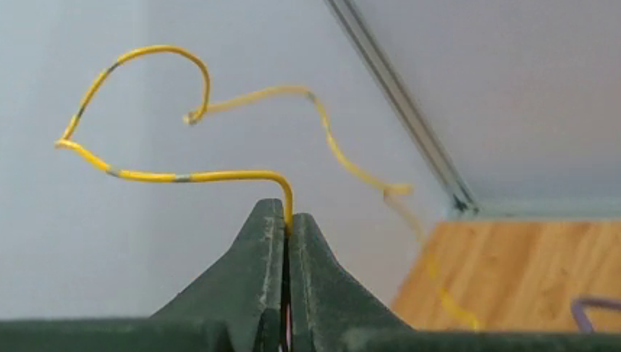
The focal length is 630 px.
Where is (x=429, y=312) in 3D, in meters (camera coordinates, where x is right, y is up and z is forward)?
(0.189, -0.216, 1.017)

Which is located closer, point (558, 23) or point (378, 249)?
point (558, 23)

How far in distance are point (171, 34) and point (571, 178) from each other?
0.69m

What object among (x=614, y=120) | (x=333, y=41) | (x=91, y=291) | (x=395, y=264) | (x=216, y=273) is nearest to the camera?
(x=216, y=273)

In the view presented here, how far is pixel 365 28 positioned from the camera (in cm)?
104.6

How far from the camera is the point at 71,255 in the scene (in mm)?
720

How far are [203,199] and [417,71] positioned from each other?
0.44 meters

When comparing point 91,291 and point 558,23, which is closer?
point 91,291

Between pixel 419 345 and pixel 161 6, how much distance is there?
835 mm

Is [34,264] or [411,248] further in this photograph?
[411,248]

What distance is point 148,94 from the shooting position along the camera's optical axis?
2.609ft

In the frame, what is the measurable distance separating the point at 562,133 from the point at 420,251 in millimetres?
320

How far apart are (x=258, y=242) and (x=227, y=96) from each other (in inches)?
30.67

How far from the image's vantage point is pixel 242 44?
89.8 cm

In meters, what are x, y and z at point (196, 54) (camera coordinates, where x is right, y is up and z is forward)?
(-0.157, 0.167, 0.845)

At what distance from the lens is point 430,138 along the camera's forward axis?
1.14 meters

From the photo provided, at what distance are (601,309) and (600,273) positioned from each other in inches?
2.43

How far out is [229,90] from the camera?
878 mm

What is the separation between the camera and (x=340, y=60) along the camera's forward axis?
1.03 meters

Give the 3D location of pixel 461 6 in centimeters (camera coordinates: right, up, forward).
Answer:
(22.3, 25.2, 92.3)

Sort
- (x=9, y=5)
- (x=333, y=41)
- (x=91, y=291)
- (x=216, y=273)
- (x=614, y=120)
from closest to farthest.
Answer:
(x=216, y=273)
(x=9, y=5)
(x=91, y=291)
(x=614, y=120)
(x=333, y=41)

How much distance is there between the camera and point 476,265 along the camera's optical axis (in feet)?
3.41

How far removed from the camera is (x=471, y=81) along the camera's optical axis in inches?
39.86
